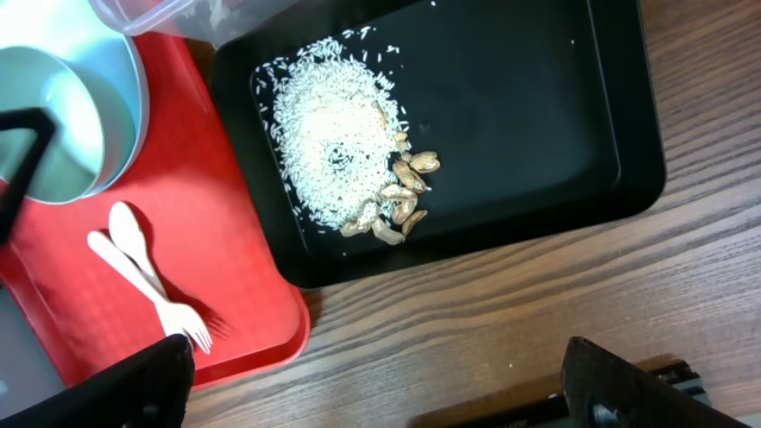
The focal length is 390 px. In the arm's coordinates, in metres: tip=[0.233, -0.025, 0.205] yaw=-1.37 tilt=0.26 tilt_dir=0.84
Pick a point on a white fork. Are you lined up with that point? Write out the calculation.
White fork: at (178, 310)
Spot straight below the gripper: (421, 199)
Gap right in the picture: about -0.222 m
Gap up in the picture: about -0.112 m
Picture right, in the arm's axes = (cos(yaw), sin(yaw)) = (cos(-1.37), sin(-1.37)) = (0.199, -0.980)
Picture up, in the arm's axes = (-sin(yaw), cos(yaw)) = (0.980, 0.199)
Move = gap right * picture right + gap up * picture up = -0.222 * (0.199, -0.980) + (-0.112) * (0.980, 0.199) = (-0.154, 0.195) m
Goal = tip + move = (0.233, -0.025) + (-0.154, 0.195) = (0.079, 0.170) m
Distance to move = sqrt((-0.154)^2 + 0.195^2) = 0.248 m
Lined up (within 0.02 m)? 0.248 >= 0.02, so no
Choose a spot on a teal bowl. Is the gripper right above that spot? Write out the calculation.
Teal bowl: at (90, 148)
Spot straight below the gripper: (421, 199)
Gap right in the picture: about -0.296 m
Gap up in the picture: about 0.037 m
Picture right, in the arm's axes = (cos(yaw), sin(yaw)) = (cos(-1.37), sin(-1.37)) = (0.199, -0.980)
Picture up, in the arm's axes = (-sin(yaw), cos(yaw)) = (0.980, 0.199)
Move = gap right * picture right + gap up * picture up = -0.296 * (0.199, -0.980) + 0.037 * (0.980, 0.199) = (-0.023, 0.297) m
Goal = tip + move = (0.233, -0.025) + (-0.023, 0.297) = (0.210, 0.272) m
Distance to move = sqrt((-0.023)^2 + 0.297^2) = 0.298 m
Lined up (within 0.02 m)? 0.298 >= 0.02, so no
